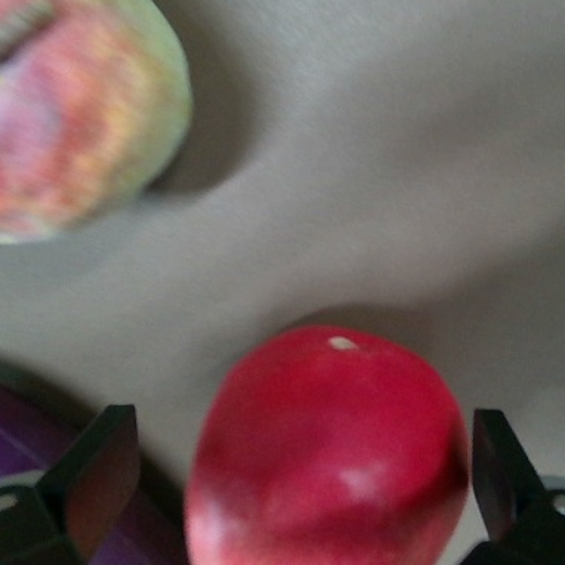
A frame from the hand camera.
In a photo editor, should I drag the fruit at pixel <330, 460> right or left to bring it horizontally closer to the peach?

left

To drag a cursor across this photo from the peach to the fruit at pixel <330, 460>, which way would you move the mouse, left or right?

right

